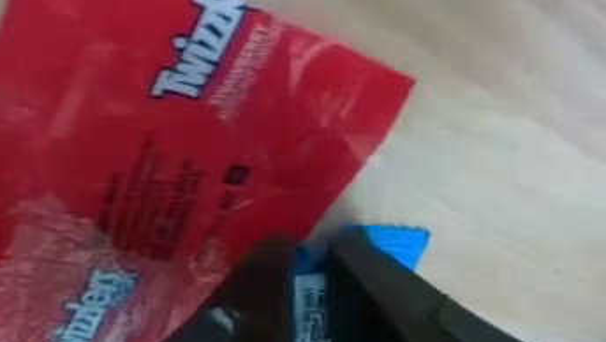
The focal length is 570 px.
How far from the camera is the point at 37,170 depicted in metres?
0.09

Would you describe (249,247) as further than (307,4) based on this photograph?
Yes

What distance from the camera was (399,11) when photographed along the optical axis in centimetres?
8.5

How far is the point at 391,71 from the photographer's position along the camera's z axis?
0.09m

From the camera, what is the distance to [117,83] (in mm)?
82

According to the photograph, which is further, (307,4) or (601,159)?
(601,159)

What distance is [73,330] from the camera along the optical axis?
10.1cm

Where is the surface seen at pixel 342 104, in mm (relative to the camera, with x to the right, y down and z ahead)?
(6, -11, 92)

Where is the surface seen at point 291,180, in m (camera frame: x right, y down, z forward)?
(-0.002, 0.002, 0.098)

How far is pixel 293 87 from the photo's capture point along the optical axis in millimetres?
88

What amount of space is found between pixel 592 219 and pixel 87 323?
0.318 feet

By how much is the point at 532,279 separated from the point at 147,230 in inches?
3.10

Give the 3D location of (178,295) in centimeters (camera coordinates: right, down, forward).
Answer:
(-2.3, 2.3, 10.4)

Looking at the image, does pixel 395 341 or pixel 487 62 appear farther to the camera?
pixel 487 62

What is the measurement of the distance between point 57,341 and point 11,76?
5.0 cm

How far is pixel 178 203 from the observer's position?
3.72 inches

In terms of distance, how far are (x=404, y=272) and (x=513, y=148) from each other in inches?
1.31

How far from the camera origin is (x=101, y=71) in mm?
81

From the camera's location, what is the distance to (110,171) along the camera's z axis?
89mm

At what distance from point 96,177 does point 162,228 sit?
0.048ft

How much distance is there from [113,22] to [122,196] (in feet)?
0.09
